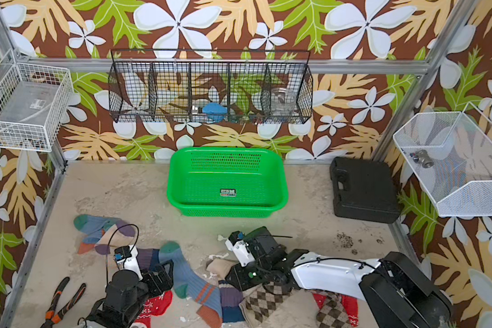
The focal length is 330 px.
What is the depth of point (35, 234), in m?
1.083
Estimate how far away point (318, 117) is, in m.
1.112
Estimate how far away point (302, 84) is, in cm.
97.4
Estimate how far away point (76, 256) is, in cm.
98.5
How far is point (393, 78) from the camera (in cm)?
100.0
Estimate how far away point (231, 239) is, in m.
0.872
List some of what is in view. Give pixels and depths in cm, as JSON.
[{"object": "white wire basket", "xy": [21, 107], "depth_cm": 86.2}, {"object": "white mesh basket", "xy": [465, 165], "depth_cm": 83.2}, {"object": "black plastic tool case", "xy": [364, 189], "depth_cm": 109.6}, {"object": "green plastic basket", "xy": [210, 182], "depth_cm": 116.7}, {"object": "black wire shelf basket", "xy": [194, 85], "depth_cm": 99.0}]
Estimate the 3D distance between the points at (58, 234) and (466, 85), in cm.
120.9
